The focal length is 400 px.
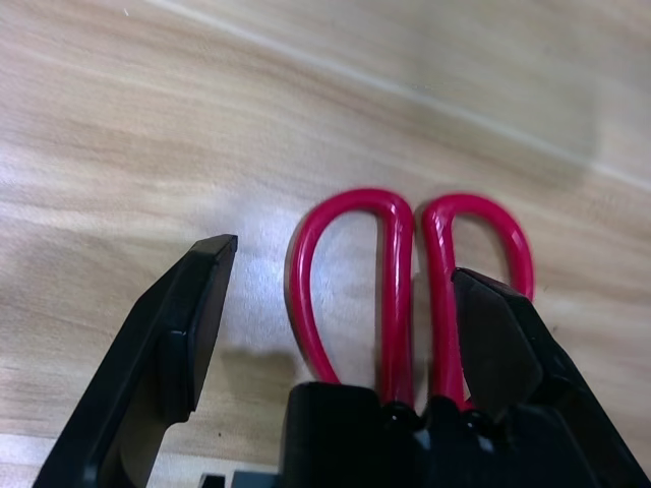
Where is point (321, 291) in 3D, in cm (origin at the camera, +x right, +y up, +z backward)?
(0.0, -1.4, -12.7)

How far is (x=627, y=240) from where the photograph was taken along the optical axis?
15.1 centimetres

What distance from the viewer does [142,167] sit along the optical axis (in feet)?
0.398

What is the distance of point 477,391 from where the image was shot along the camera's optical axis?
9.9 cm

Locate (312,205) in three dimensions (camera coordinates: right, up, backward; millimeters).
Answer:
(-3, 13, -129)

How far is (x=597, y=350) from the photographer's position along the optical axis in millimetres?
141

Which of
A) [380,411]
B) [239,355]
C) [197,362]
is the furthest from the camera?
[239,355]

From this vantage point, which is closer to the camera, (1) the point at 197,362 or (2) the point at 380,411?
(2) the point at 380,411

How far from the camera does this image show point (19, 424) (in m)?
0.104

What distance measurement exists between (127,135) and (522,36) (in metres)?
0.152

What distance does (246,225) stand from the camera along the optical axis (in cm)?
12.4

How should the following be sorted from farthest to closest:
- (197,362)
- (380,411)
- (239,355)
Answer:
(239,355)
(197,362)
(380,411)

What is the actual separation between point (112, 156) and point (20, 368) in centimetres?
6.4

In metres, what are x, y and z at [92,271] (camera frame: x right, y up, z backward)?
(-0.065, -0.007, -0.114)

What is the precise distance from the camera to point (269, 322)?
4.75 inches

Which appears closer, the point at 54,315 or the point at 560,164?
the point at 54,315

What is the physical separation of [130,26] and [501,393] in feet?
0.494

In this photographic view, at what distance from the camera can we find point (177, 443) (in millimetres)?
110

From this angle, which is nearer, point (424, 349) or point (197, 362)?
point (197, 362)

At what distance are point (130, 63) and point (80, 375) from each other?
9.5cm

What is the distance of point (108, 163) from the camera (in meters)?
0.120

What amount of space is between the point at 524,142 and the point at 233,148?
106mm

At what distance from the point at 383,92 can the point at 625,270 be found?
0.366 feet
